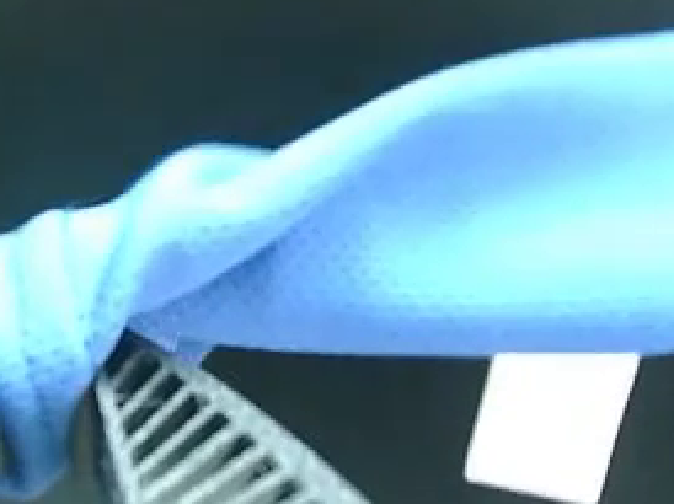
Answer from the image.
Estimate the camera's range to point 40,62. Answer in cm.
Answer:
Roughly 44.2cm from the viewpoint.
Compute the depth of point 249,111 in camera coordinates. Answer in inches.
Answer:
Looks like 17.1in.
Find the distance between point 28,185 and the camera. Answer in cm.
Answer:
Approximately 42.7cm.
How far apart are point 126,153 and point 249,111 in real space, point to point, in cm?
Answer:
Around 5.1cm, point to point.
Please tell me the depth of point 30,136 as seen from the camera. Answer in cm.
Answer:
About 43.3cm from the camera.
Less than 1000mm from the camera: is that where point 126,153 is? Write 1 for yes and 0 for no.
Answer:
1
